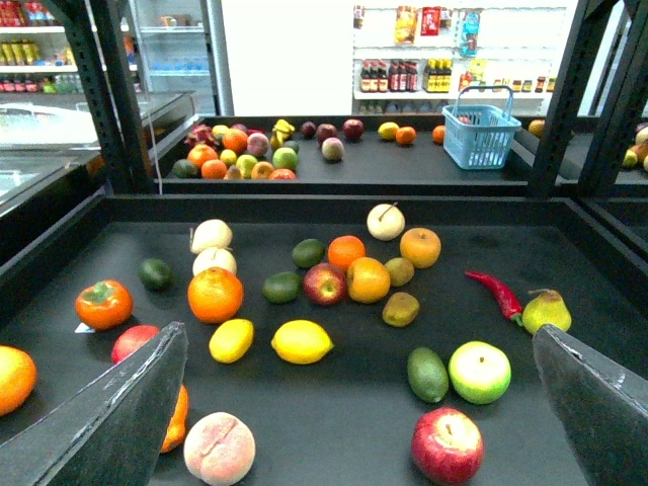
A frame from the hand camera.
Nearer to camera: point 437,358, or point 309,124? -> point 437,358
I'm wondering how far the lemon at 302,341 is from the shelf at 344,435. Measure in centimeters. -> about 15.1 cm
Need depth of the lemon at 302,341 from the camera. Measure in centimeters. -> about 62.5 cm
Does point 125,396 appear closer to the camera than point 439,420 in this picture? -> yes
